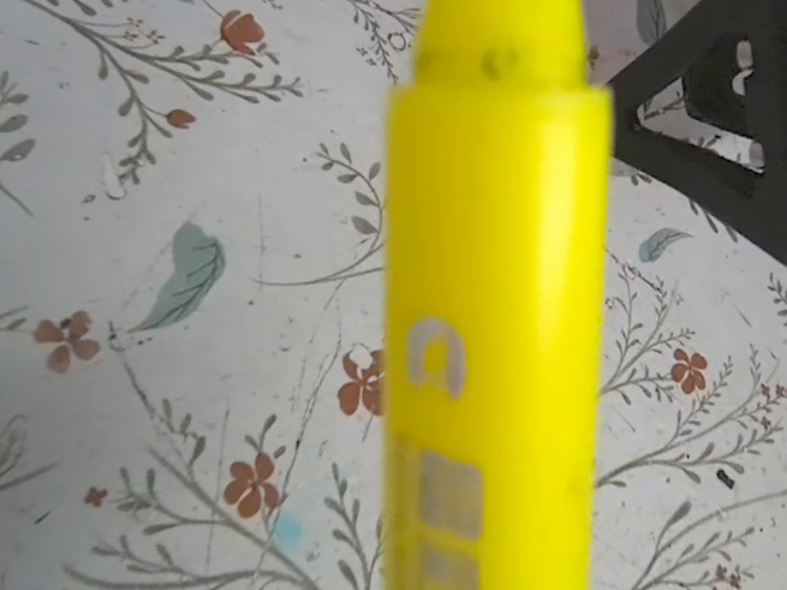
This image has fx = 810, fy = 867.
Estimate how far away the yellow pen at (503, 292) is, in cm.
4.9
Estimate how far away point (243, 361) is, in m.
0.19
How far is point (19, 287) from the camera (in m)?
0.17
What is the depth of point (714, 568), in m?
0.23
